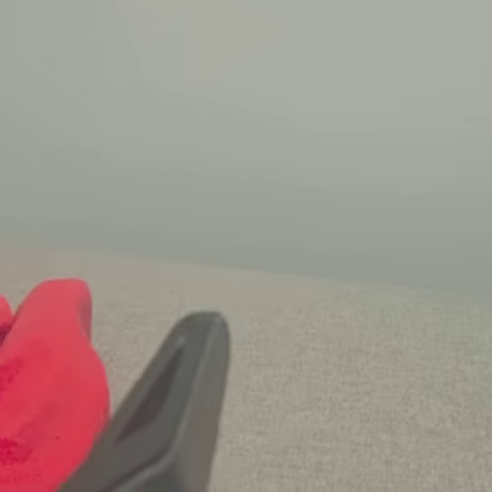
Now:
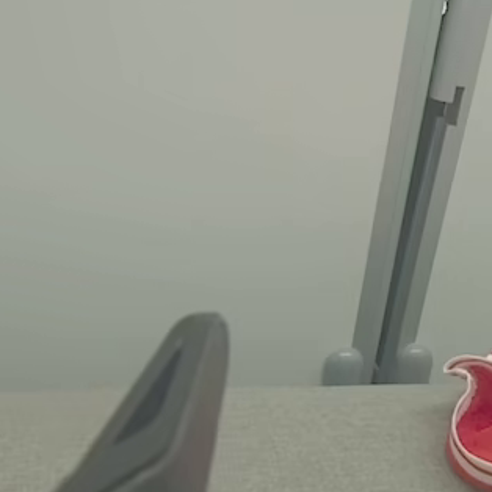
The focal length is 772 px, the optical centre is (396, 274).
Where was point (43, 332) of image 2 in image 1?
[414, 259]
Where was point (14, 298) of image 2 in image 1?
[397, 228]
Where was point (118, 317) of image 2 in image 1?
[474, 253]
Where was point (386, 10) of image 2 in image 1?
out of view
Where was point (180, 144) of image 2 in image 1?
out of view
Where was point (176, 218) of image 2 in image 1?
out of view
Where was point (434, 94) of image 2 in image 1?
out of view
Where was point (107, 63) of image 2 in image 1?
out of view
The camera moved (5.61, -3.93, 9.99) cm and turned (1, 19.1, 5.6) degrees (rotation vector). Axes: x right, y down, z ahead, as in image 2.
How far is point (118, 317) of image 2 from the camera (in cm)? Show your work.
Same point in image 1: (474, 253)
Lens distortion: small
With the camera's turn undone = (474, 253) rotated by (-1, -19.1, -5.6) degrees = (212, 271)
Parallax in x = 212 − 118 = 94 px
Pixels from centre = 212 − 396 = -184 px
Depth = (focal length × move right − pixels from centre × move ahead) / parallax = (772 × 5.61 − (-184) × 9.99) / 94 = (4330.92 − (-1838.16)) / 94 = 6169.08 / 94 = 65.6 cm
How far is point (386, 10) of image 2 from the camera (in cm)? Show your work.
Same point in image 1: out of view, so can't triangulate
Depth ≈ 62.7 cm
